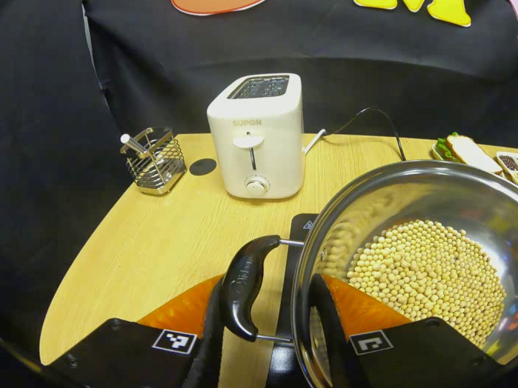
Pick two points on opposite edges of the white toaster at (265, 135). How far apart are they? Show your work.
True size ≈ 11.2 cm
Edge pixels: (214, 138), (302, 134)
Size in pixels = √((302 - 214)² + (138 - 134)²) = 88 px
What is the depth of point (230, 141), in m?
0.285
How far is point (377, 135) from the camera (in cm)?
56.5
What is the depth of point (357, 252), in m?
0.194
